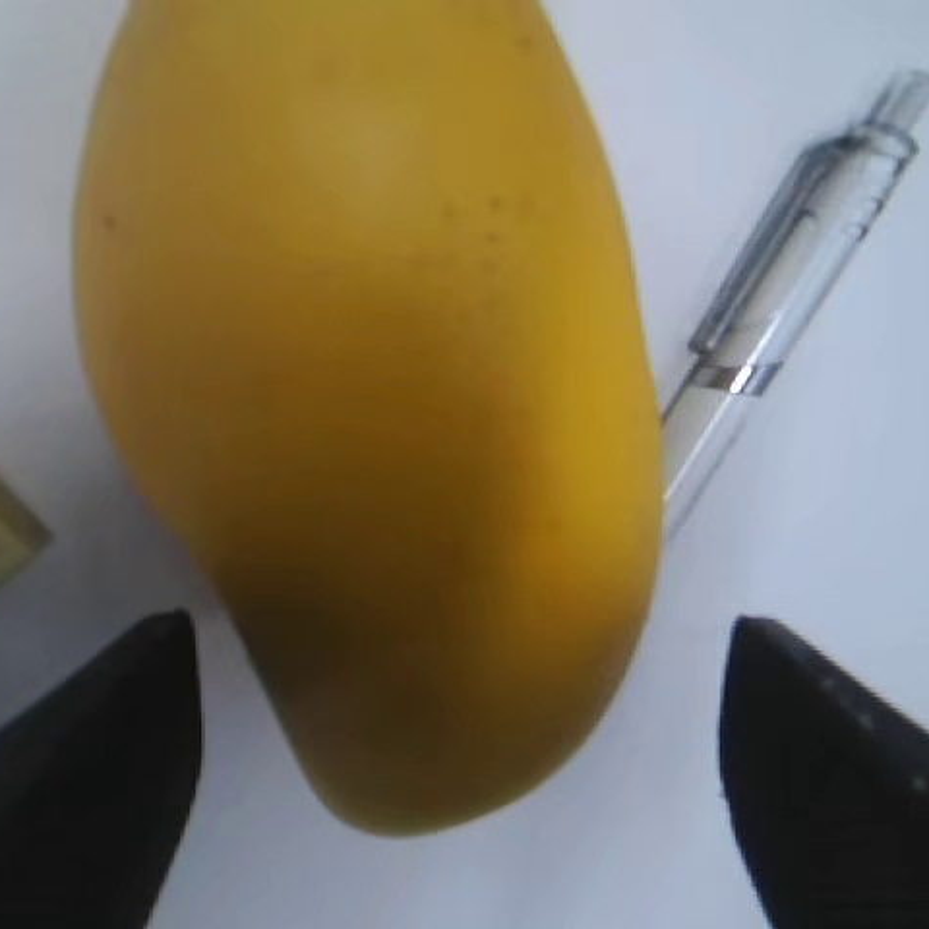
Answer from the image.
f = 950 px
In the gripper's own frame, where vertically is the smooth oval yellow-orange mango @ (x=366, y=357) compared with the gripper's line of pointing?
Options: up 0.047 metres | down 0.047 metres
up 0.047 metres
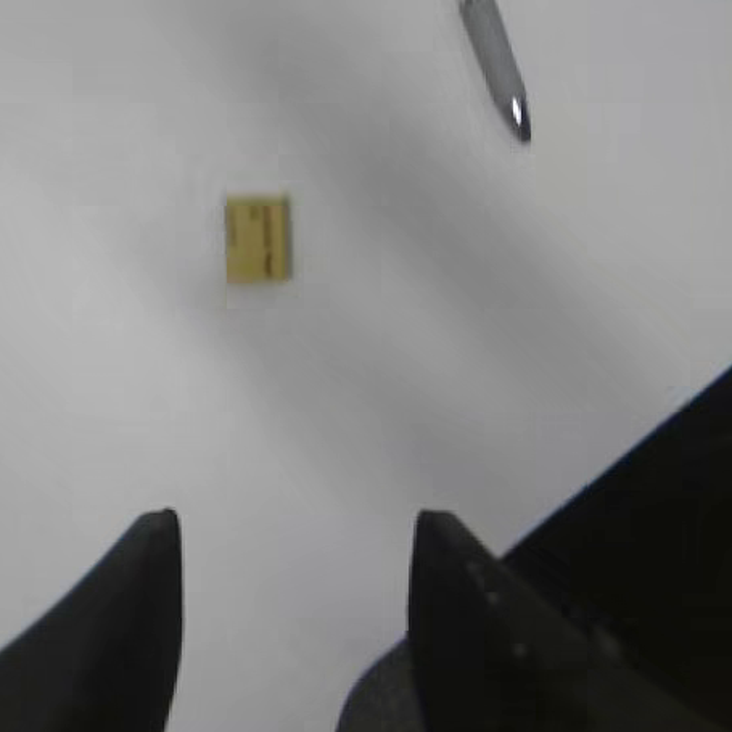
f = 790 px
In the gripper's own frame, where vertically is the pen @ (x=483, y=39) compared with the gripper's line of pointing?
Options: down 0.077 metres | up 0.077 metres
up 0.077 metres
